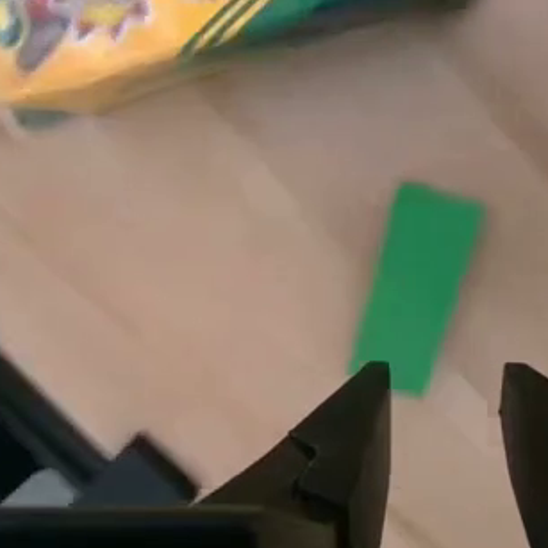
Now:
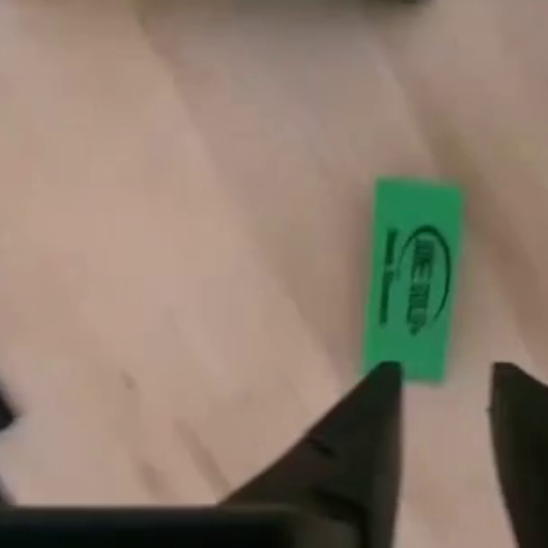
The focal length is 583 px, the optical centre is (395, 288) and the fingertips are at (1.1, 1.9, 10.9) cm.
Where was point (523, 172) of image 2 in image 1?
out of view
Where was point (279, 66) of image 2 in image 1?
[347, 106]
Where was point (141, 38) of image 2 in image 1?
[218, 121]
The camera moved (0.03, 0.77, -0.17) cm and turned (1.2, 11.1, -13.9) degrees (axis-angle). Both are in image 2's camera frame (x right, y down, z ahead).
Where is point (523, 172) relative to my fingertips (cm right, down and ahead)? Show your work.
Same point in image 1: out of view, so can't triangulate
Depth ≈ 13.2 cm
Right of the camera = (x − centre x) × depth / focal length = (523 − 395) × 13.2 / 583 = 2.9 cm
Down from the camera = (y − centre y) × depth / focal length = (172 − 288) × 13.2 / 583 = -2.6 cm
Offset = (right, down, depth) − fingertips = (2.9, -2.6, 13.2) − (1.1, 1.9, 10.9) = (1.8, -4.5, 2.3) cm
Would the fingertips close on that exact spot? no
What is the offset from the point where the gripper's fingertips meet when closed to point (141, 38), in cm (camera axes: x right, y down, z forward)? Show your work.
Same point in image 1: (218, 121)
Lens distortion: small
Corrected for the turn = (218, 121) rotated by (-1.2, -11.1, 13.9) degrees = (137, 68)
Shift in y = 68 − 38 = 30 px
Pixels from centre = 68 − 288 = -220 px
Depth = (focal length × move down − pixels from centre × move ahead) / shift = (583 × 0.77 − (-220) × (-0.17)) / 30 = (448.91 − 37.4) / 30 = 411.51 / 30 = 13.7 cm
Right of the camera = (x − centre x) × depth / focal length = (141 − 395) × 13.7 / 583 = -6.0 cm
Down from the camera = (y − centre y) × depth / focal length = (38 − 288) × 13.7 / 583 = -5.9 cm
Offset = (right, down, depth) − fingertips = (-6.0, -5.9, 13.7) − (1.1, 1.9, 10.9) = (-7.1, -7.8, 2.8) cm
Would the fingertips close on that exact spot? no
